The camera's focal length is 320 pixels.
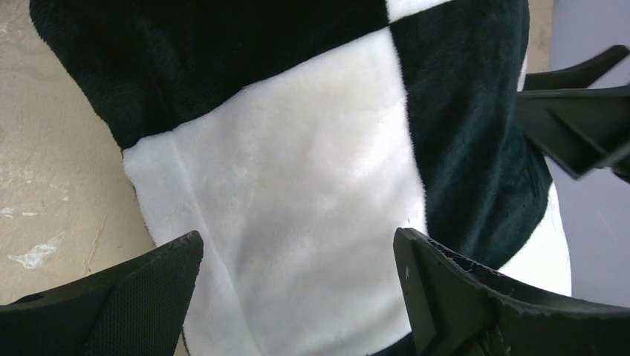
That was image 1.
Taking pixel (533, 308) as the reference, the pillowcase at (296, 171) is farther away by 10.1 cm.
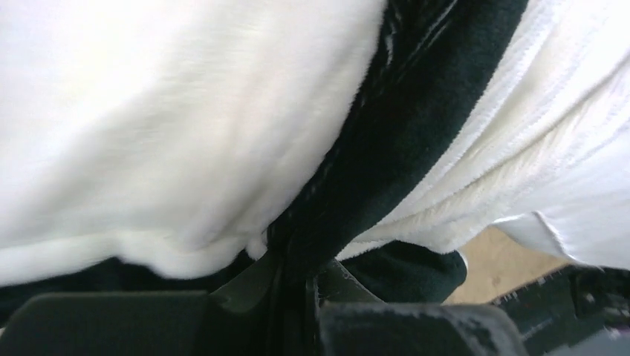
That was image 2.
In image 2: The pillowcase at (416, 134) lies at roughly 10.3 cm from the camera.
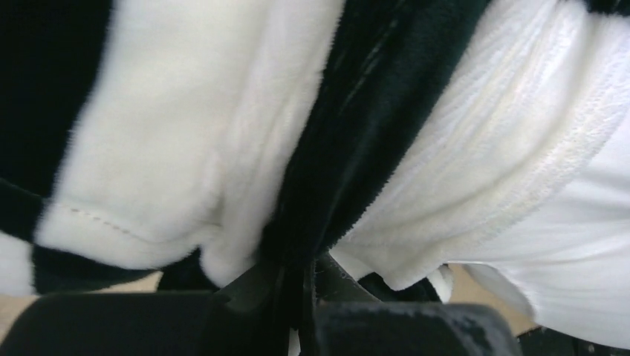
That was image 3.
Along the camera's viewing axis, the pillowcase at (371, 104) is 10.3 cm out.
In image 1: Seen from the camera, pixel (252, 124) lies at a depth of 15.7 cm.
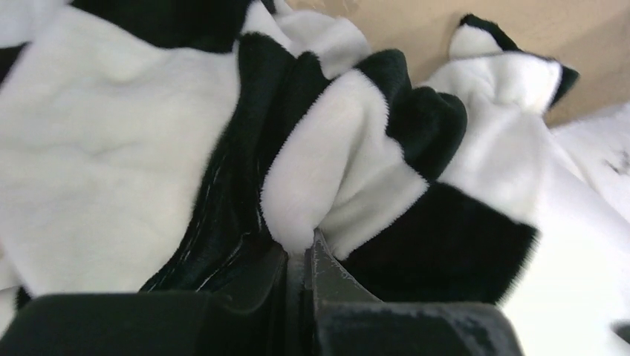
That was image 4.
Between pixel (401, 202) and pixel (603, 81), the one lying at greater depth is pixel (603, 81).
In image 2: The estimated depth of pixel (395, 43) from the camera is 10.6 cm.
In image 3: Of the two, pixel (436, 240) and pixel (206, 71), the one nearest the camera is pixel (206, 71).
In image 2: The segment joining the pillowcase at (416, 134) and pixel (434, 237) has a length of 6.2 cm.
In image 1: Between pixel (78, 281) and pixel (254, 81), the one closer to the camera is pixel (78, 281).
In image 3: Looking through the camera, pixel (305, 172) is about 10.7 cm away.
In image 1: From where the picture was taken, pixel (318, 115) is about 15.7 cm away.
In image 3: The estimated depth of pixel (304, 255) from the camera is 10.4 cm.
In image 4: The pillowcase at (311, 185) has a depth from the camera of 12.2 cm.
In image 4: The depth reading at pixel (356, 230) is 13.4 cm.
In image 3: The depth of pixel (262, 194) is 10.9 cm.
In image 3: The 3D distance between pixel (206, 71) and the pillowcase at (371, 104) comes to 5.7 cm.
